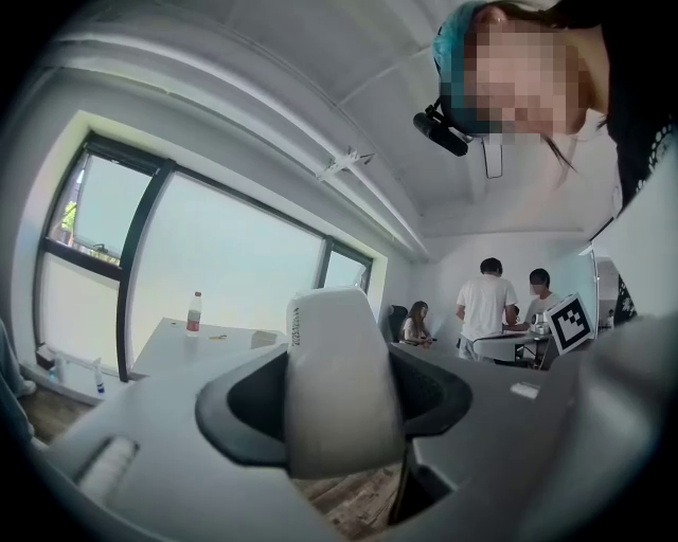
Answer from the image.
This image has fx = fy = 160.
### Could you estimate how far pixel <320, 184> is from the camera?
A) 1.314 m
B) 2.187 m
A

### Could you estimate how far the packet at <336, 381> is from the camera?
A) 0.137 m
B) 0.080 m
B

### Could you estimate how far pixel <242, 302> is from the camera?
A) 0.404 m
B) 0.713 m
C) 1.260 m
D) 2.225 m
C

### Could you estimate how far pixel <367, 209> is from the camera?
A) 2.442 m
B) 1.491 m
B

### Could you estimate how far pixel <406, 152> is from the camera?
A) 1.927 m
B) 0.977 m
A

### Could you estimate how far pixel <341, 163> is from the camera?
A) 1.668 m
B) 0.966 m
B

